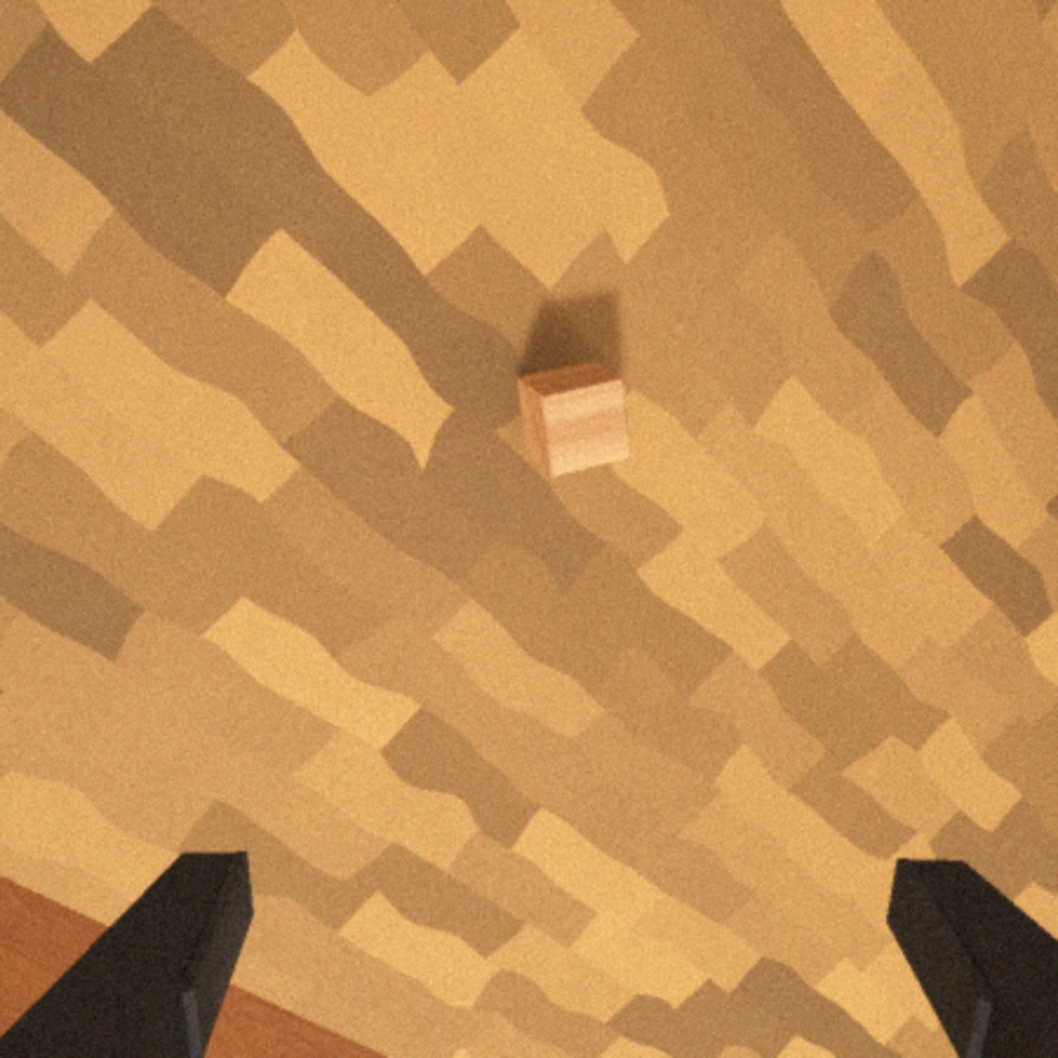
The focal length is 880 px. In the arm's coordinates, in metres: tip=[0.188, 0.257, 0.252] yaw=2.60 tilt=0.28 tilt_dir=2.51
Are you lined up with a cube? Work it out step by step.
Cube: at (574, 417)
Spot straight below the gripper: (364, 458)
Offset right in the image ≈ 0.068 m
Offset up in the image ≈ 0.017 m
Image right, in the arm's axes = (cos(yaw), sin(yaw)) = (cos(2.60), sin(2.60)) = (-0.857, 0.516)
Image up, in the arm's axes = (-sin(yaw), cos(yaw)) = (-0.516, -0.857)
Move = offset right * image right + offset up * image up = 0.068 * (-0.857, 0.516) + 0.017 * (-0.516, -0.857) = (-0.067, 0.021) m
Target = tip + move = (0.188, 0.257) + (-0.067, 0.021) = (0.121, 0.278) m
Length of the move = sqrt((-0.067)^2 + 0.021^2) = 0.070 m
Lined up (within 0.02 m)? 0.070 >= 0.02, so no
